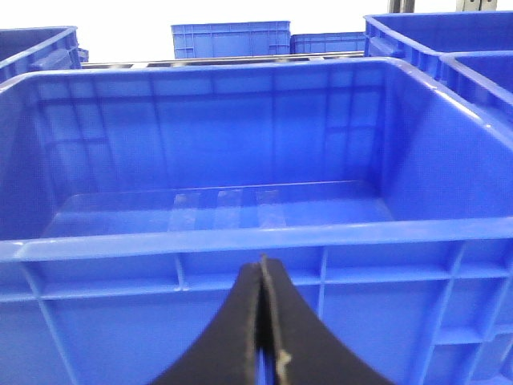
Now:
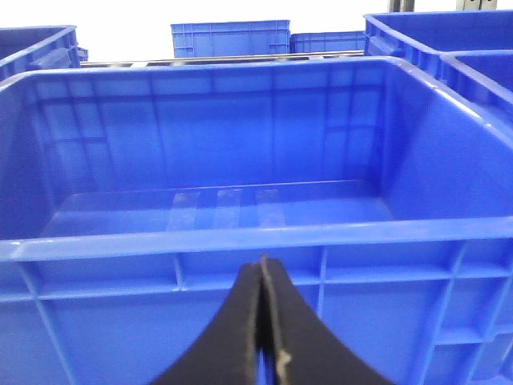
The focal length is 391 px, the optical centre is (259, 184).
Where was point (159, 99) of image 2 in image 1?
[160, 100]
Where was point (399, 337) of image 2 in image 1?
[399, 337]
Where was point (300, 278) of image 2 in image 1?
[300, 278]
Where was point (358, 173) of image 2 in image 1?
[358, 174]
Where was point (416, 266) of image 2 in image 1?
[416, 267]
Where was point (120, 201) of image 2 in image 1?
[121, 202]
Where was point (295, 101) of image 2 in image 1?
[295, 102]
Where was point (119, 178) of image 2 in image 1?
[119, 179]
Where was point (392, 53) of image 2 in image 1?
[392, 54]
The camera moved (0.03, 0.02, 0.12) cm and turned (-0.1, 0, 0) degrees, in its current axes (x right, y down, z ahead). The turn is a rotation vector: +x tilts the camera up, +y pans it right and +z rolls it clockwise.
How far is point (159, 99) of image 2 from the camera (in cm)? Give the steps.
Match in image 1: (160, 100)
Lens distortion: small
Corrected for the turn = (160, 100) rotated by (0.1, 0, 0) degrees = (160, 99)
Shift in x = 160 - 159 = 1 px, too small to triangulate
Depth by eye ~ 43.0 cm
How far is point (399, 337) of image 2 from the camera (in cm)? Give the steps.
Match in image 1: (399, 337)
Lens distortion: small
Corrected for the turn = (399, 337) rotated by (0.1, 0, 0) degrees = (399, 336)
Shift in y = 336 - 337 = -1 px, too small to triangulate
Depth by eye ~ 20.7 cm
